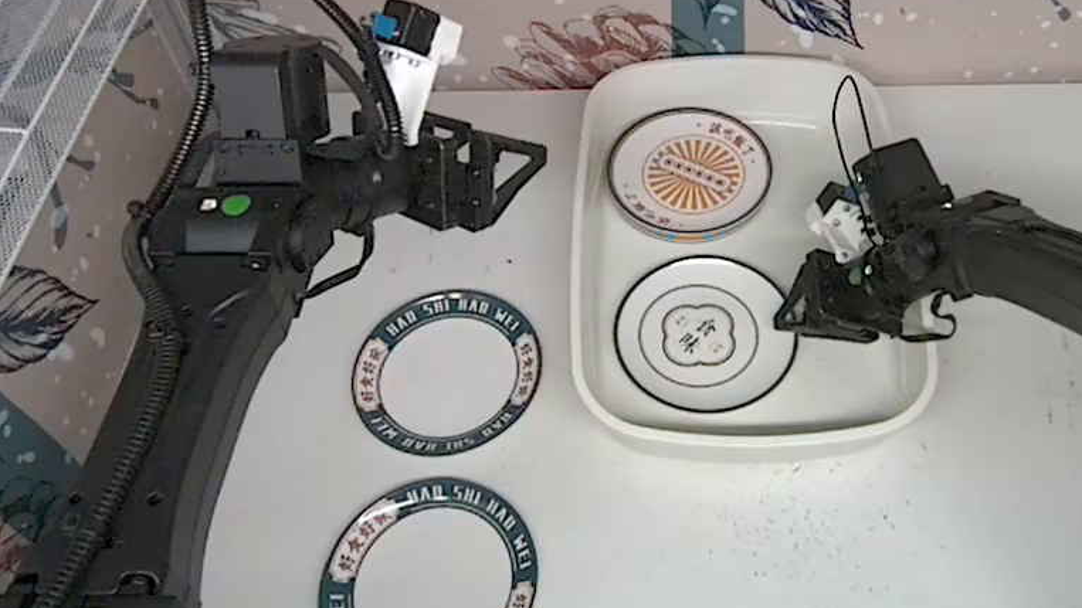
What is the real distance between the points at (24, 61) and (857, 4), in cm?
83.1
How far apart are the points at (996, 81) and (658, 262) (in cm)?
50.3
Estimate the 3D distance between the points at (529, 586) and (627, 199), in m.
0.407
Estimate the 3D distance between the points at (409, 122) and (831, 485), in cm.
50.2
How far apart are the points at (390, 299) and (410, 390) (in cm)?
12.1
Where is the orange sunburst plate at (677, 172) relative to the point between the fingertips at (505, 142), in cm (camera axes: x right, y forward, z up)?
13.4, 34.9, -1.7
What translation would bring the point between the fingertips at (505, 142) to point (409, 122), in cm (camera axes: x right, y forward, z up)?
-5.3, -8.4, 1.0
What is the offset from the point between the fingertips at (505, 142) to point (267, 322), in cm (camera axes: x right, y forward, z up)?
-8.7, -24.4, -10.5
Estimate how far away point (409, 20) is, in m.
0.674
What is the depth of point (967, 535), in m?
0.898
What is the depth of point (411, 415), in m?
0.959
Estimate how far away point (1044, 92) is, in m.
1.235
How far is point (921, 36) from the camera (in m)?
1.226
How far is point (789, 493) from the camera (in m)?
0.923
